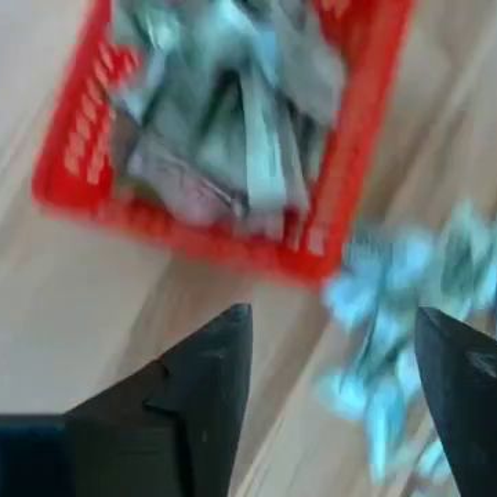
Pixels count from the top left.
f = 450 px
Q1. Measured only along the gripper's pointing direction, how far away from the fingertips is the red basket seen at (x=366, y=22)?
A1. about 14.1 cm

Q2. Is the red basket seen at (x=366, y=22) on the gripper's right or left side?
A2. right

